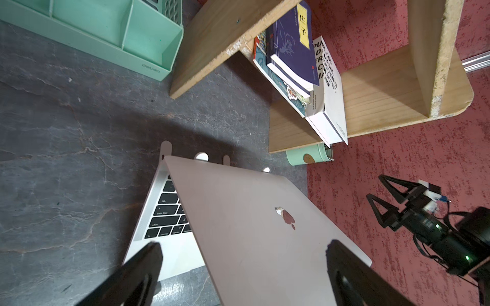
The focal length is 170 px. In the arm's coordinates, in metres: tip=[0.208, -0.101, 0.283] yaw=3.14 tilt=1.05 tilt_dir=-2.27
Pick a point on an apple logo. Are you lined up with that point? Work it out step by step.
Apple logo: at (281, 212)
Going straight down, the gripper lands at: (114, 218)
Error right in the picture ≈ 0.179 m
Error up in the picture ≈ 0.006 m
Picture right, in the arm's axes = (cos(yaw), sin(yaw)) = (cos(3.14), sin(3.14)) = (-1.000, 0.002)
Picture up, in the arm's axes = (-sin(yaw), cos(yaw)) = (-0.002, -1.000)
Move = error right × picture right + error up × picture up = 0.179 × (-1.000, 0.002) + 0.006 × (-0.002, -1.000) = (-0.179, -0.006) m
Goal = tip + move = (0.208, -0.101) + (-0.179, -0.006) = (0.029, -0.107) m
Length of the move = √((-0.179)² + (-0.006)²) = 0.179 m
Lined up (within 0.02 m)? 0.179 ≥ 0.02, so no
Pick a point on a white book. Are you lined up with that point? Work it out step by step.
White book: at (325, 112)
Going straight down, the gripper lands at: (114, 218)
Error right in the picture ≈ 0.270 m
Error up in the picture ≈ 0.185 m
Picture right, in the arm's axes = (cos(yaw), sin(yaw)) = (cos(3.14), sin(3.14)) = (-1.000, 0.002)
Picture up, in the arm's axes = (-sin(yaw), cos(yaw)) = (-0.002, -1.000)
Move = error right × picture right + error up × picture up = 0.270 × (-1.000, 0.002) + 0.185 × (-0.002, -1.000) = (-0.270, -0.184) m
Goal = tip + move = (0.208, -0.101) + (-0.270, -0.184) = (-0.062, -0.285) m
Length of the move = √((-0.270)² + (-0.184)²) = 0.327 m
Lined up (within 0.02 m)? 0.327 ≥ 0.02, so no
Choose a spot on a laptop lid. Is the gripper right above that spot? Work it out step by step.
Laptop lid: at (262, 250)
Going straight down, the gripper lands at: (114, 218)
Error right in the picture ≈ 0.088 m
Error up in the picture ≈ -0.025 m
Picture right, in the arm's axes = (cos(yaw), sin(yaw)) = (cos(3.14), sin(3.14)) = (-1.000, 0.002)
Picture up, in the arm's axes = (-sin(yaw), cos(yaw)) = (-0.002, -1.000)
Move = error right × picture right + error up × picture up = 0.088 × (-1.000, 0.002) + (-0.025) × (-0.002, -1.000) = (-0.088, 0.025) m
Goal = tip + move = (0.208, -0.101) + (-0.088, 0.025) = (0.120, -0.076) m
Length of the move = √((-0.088)² + 0.025²) = 0.091 m
Lined up (within 0.02 m)? 0.091 ≥ 0.02, so no
